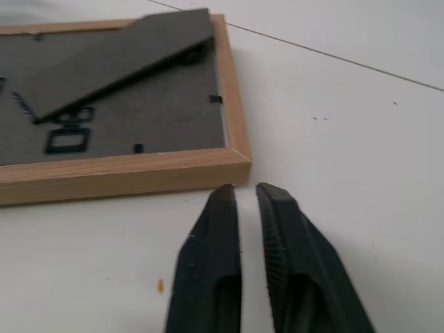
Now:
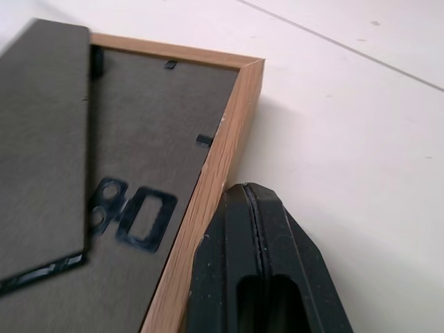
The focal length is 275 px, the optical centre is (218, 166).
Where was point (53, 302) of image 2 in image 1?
out of view
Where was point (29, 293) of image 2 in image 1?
out of view
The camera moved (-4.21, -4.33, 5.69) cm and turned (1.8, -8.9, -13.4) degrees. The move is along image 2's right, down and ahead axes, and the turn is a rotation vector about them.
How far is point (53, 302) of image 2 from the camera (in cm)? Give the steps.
In image 1: out of view, so can't triangulate
Depth: about 8.1 cm
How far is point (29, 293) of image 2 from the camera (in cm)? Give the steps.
In image 1: out of view, so can't triangulate
Depth: about 8.3 cm
